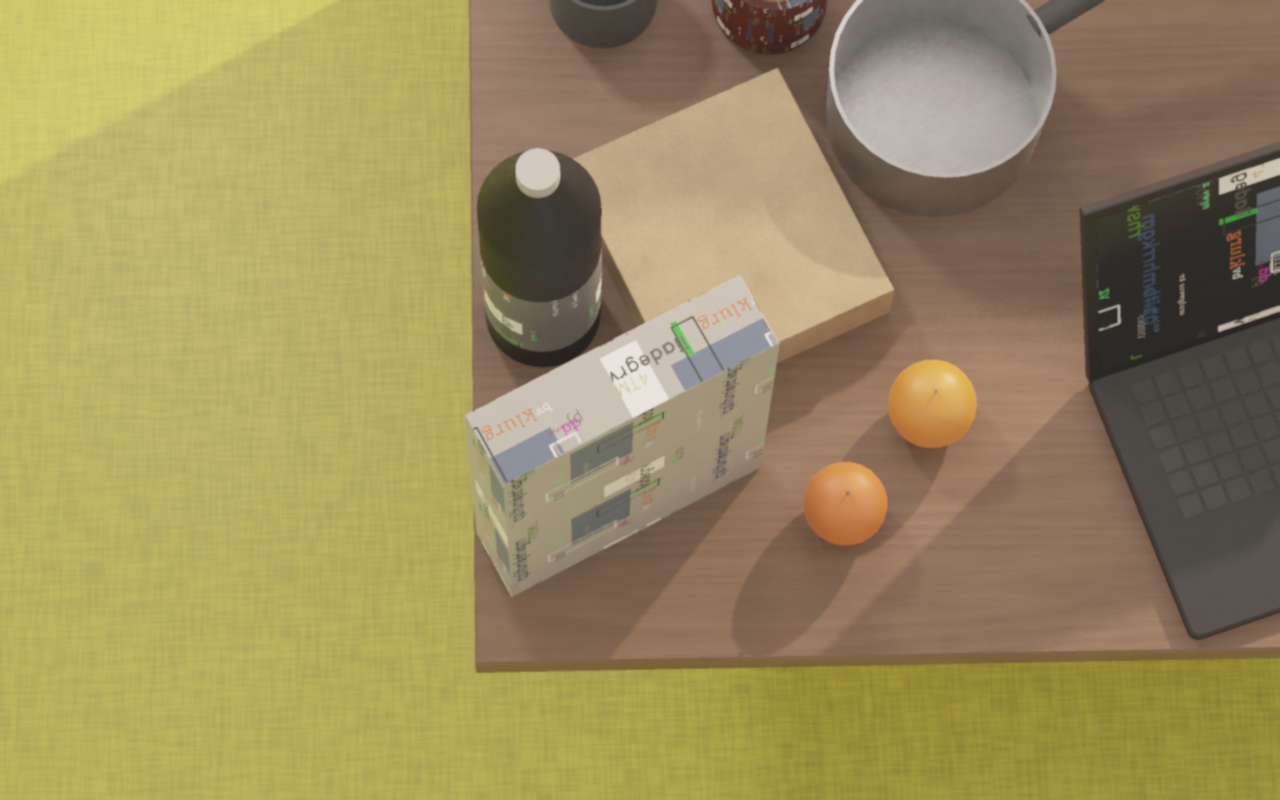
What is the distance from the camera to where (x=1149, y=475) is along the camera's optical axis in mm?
2907

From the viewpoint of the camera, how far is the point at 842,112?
114.18 inches

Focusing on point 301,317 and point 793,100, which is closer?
point 793,100

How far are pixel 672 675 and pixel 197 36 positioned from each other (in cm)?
76.7

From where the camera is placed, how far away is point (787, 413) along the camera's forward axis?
9.614 feet

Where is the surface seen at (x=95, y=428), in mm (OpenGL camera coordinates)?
(-502, -26, -3580)

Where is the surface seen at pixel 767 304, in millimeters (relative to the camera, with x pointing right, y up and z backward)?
(95, 71, -2899)

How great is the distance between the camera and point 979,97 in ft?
9.851

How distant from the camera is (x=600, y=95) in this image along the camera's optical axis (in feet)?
9.854

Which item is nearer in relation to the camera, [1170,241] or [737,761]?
[1170,241]

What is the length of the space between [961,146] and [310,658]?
87.3cm

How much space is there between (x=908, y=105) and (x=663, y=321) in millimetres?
452

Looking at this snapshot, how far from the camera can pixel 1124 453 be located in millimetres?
2912

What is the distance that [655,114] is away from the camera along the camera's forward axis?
3000 millimetres

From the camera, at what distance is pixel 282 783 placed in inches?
137.22

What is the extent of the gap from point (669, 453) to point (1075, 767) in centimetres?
89.3

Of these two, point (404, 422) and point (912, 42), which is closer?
point (912, 42)

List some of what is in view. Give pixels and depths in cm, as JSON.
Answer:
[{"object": "bottle", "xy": [540, 257], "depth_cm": 271.0}]
